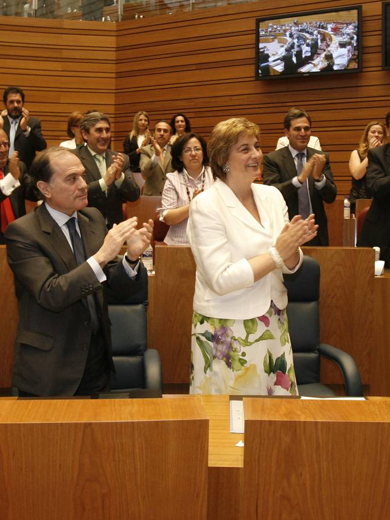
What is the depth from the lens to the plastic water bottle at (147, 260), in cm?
366.7
